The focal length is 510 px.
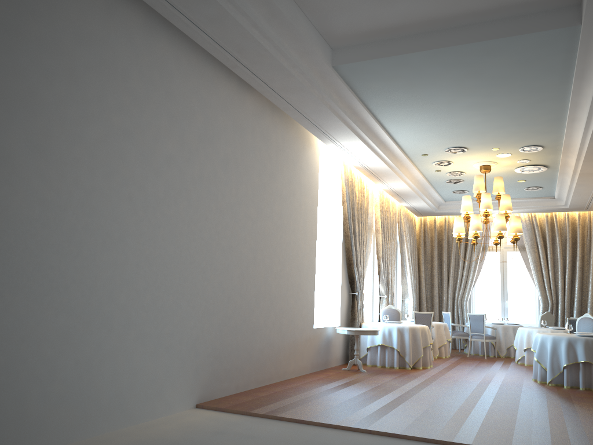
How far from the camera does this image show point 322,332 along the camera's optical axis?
953 centimetres

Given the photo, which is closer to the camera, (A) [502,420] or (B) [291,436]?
(B) [291,436]

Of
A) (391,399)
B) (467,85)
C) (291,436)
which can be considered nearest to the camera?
(291,436)

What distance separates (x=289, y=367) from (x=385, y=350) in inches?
109

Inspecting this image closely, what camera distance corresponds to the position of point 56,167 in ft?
14.1

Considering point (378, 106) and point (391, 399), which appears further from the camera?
point (378, 106)

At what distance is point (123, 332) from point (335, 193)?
21.8 feet

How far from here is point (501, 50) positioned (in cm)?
620

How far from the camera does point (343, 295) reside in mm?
10616

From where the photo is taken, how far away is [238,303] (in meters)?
6.87

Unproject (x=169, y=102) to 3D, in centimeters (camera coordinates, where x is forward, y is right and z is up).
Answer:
(566, -140, 132)

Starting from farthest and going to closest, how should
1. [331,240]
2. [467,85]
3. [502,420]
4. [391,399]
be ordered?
[331,240], [467,85], [391,399], [502,420]

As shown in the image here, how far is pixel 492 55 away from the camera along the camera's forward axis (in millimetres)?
6334

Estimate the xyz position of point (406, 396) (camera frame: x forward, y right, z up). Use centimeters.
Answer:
(707, 152, -239)

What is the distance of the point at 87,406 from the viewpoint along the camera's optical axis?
4524 mm

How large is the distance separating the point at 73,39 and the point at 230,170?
269 centimetres

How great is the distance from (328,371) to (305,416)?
3.75 meters

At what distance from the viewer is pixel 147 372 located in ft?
17.1

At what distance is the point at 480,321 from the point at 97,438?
10671 mm

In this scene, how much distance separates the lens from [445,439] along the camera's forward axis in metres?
4.83

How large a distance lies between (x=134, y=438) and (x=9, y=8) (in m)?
3.70

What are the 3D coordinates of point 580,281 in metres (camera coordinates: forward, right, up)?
(14.22, 7.86, -1.64)

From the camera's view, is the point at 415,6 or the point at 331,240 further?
the point at 331,240
